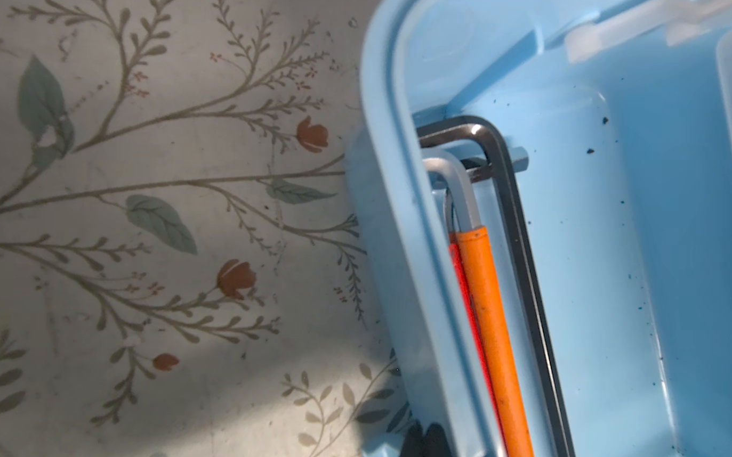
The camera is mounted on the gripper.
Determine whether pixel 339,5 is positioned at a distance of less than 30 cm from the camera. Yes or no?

Yes

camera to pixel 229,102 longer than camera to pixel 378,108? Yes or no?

Yes

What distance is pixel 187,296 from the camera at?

12.5 cm

